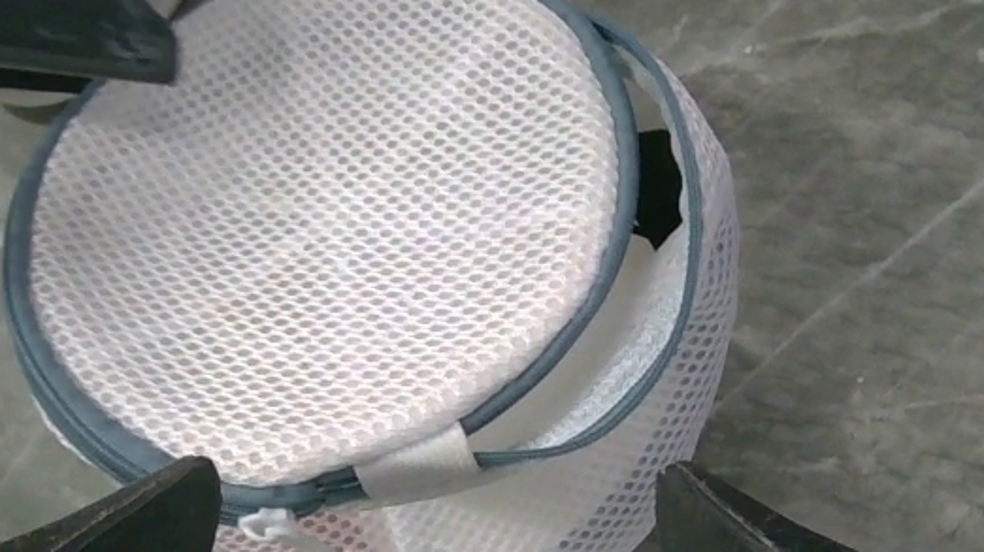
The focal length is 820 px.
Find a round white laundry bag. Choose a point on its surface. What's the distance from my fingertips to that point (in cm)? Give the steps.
Where the fingertips would meet: pixel (437, 478), depth ≈ 14.9 cm
Round white laundry bag: pixel (351, 298), depth ≈ 19.4 cm
Forward = object depth − fingertip depth = 19.4 − 14.9 = 4.5 cm
Right of the fingertips ≈ -2.2 cm
Down from the fingertips ≈ -3.7 cm
Straight-line distance = √(forward² + right² + down²) = √(4.5² + (-2.2)² + (-3.7)²) = 6.2 cm
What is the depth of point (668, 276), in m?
0.187
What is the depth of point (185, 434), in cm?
18.1
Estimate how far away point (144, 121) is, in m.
0.223
